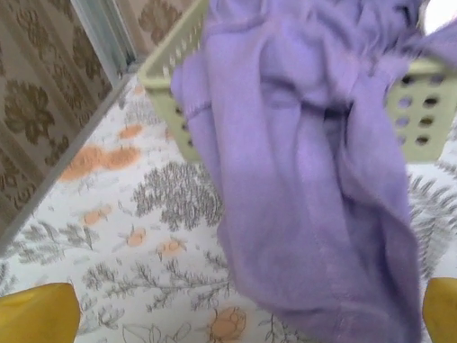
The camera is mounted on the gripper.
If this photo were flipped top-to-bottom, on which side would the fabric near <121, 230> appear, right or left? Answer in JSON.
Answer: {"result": "left"}
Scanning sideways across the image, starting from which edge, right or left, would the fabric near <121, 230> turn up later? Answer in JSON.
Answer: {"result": "right"}
